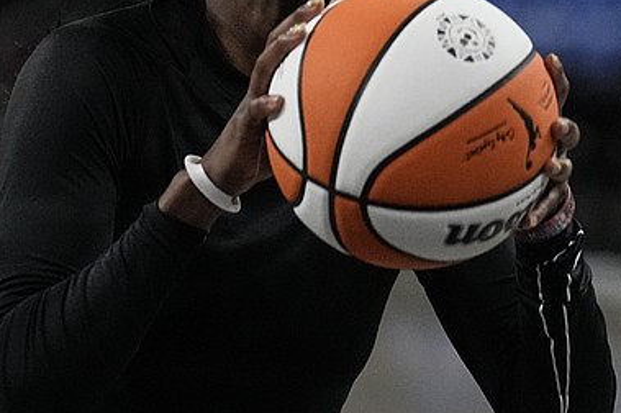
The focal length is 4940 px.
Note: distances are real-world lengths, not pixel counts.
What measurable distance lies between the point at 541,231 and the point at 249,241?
12.3 inches

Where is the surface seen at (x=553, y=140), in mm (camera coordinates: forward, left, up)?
(4808, -236, 65)

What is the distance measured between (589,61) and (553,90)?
16.1 meters

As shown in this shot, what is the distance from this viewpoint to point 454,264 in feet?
17.6

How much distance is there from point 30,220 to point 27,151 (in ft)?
0.28

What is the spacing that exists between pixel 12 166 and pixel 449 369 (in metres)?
11.9

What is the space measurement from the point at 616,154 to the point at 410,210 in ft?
55.0

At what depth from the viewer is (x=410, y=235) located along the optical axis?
4778 millimetres

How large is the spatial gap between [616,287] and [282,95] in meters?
15.3

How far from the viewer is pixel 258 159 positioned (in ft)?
15.3

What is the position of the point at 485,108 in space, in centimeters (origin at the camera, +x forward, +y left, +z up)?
(470, -17, 9)

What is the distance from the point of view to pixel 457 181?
4.71 meters

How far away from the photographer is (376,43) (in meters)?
4.72

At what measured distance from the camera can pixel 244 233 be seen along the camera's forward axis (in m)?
5.13

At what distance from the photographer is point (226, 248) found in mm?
5091

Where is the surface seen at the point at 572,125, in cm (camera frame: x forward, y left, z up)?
(479, -25, 8)

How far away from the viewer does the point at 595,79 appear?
69.0 ft

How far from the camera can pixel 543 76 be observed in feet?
15.9
